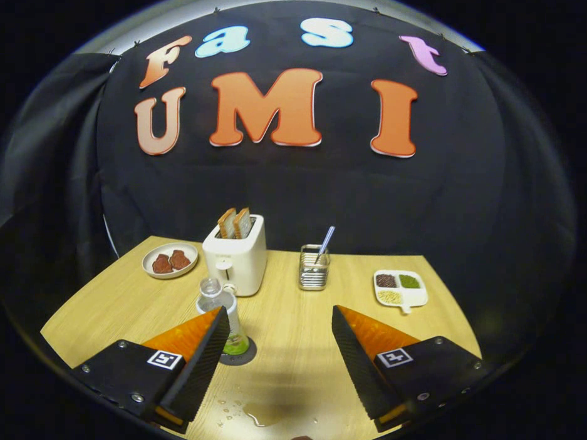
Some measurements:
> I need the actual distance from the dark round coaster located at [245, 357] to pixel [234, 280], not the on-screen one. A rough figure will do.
20 centimetres.
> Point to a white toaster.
[238, 262]
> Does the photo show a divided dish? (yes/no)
Yes.
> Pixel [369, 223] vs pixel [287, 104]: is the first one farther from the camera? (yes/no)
Yes.
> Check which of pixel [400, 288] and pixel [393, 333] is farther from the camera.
Pixel [400, 288].
